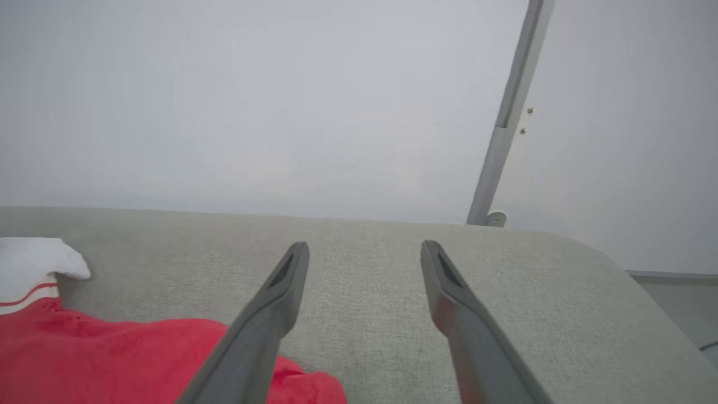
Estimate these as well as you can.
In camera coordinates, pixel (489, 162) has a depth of 55 cm.
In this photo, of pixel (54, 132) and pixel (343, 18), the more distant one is pixel (54, 132).
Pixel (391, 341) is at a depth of 23 cm.
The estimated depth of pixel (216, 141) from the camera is 49 cm.
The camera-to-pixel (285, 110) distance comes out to 47 cm.
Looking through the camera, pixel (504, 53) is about 42 cm away.
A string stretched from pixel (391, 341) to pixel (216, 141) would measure 45 cm.
